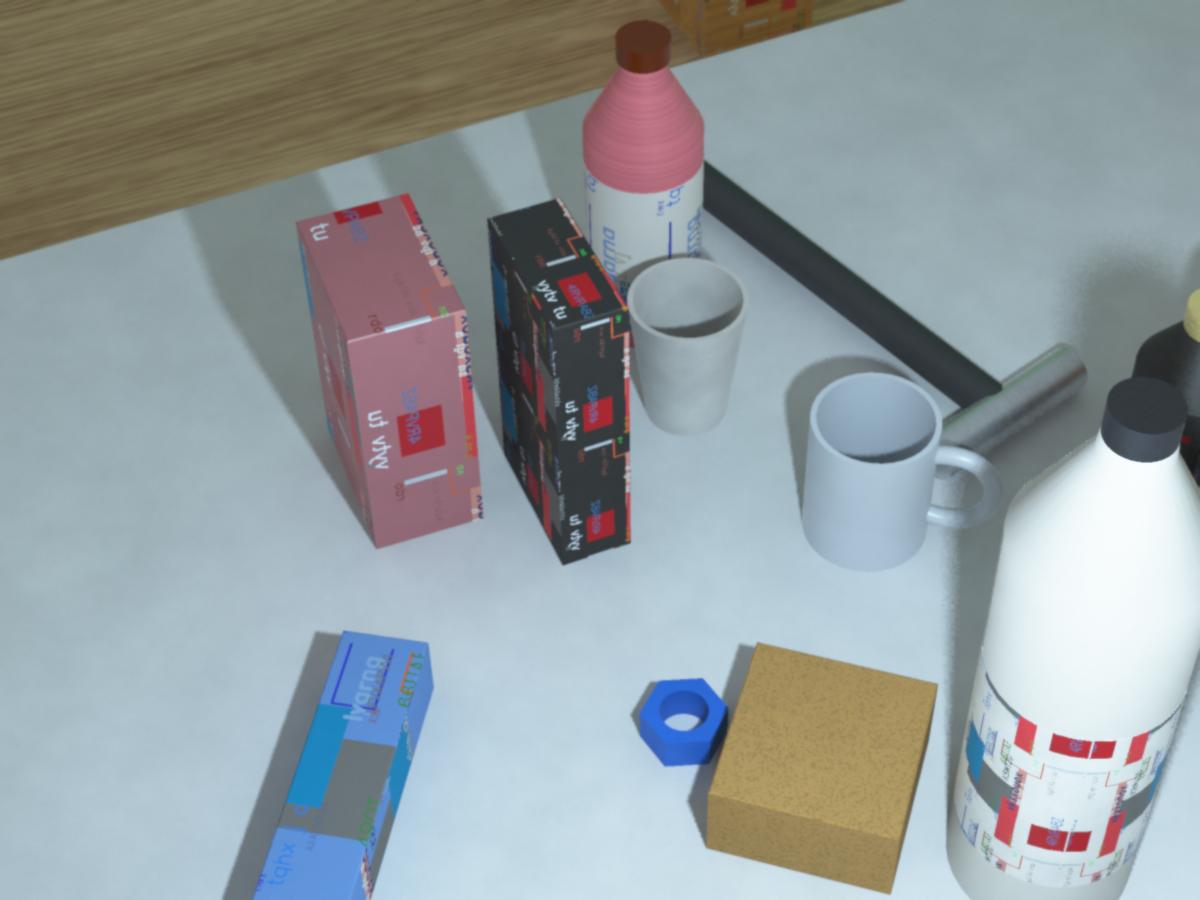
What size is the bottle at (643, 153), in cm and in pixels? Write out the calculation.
Physical size ≈ 14.6 cm
Endpoints: (643, 20), (643, 271)
Apparent size = 271 - 20 = 251 px
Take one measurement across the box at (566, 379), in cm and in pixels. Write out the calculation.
Physical size ≈ 19.8 cm
Endpoints: (553, 199), (579, 559)
Apparent size = √((579 - 553)² + (559 - 199)²) = 361 px
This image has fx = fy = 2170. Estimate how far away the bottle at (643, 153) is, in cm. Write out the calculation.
Depth = focal length · physical size / apparent size = 2170 · 14.6 / 251 = 126.2 cm
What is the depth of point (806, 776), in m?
1.02
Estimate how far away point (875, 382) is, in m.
1.15
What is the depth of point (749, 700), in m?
1.05
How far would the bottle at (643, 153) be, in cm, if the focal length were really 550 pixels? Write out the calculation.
Depth = focal length · physical size / apparent size = 550 · 14.6 / 251 = 32.0 cm
